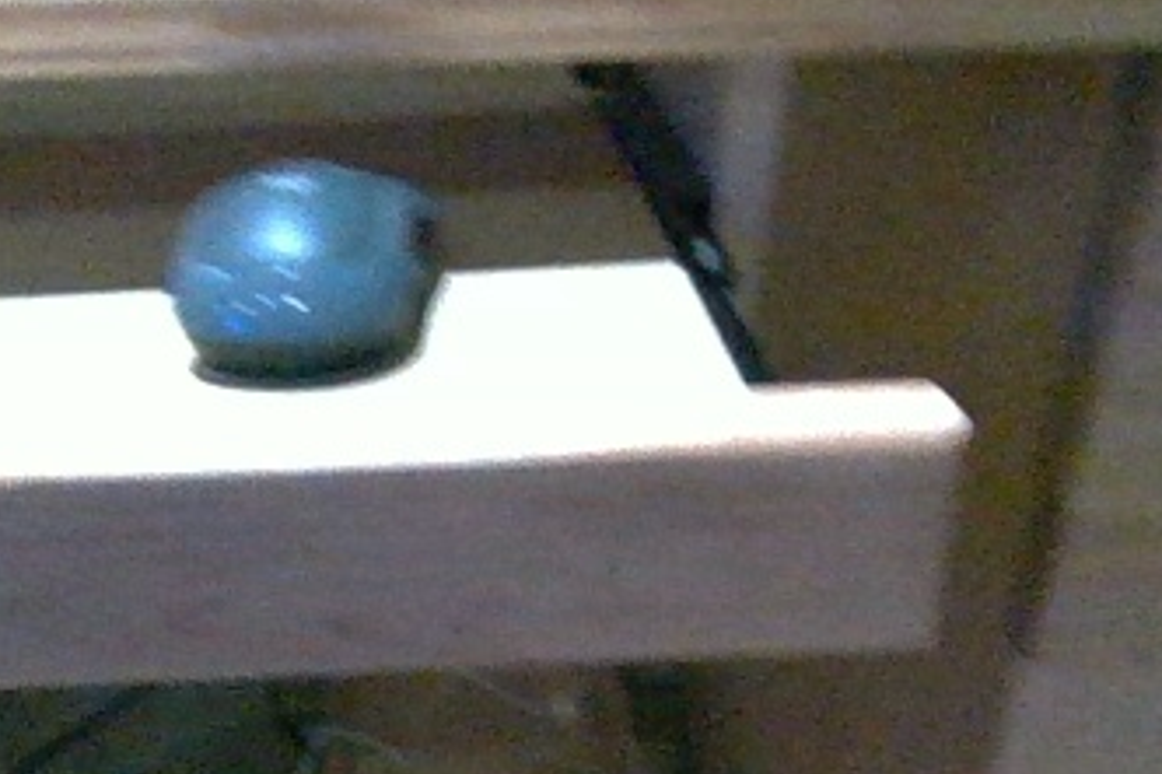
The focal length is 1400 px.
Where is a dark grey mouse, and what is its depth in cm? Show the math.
Location: (306, 271)
Edges: (169, 273), (435, 273)
Span in the image = 435 - 169 = 266 px
Actual span: about 6.1 cm
Depth = focal length * actual span / span in the image = 1400 * 6.1 / 266 = 32.1 cm
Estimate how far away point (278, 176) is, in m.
0.325
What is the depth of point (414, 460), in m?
0.259
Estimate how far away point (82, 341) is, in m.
0.321
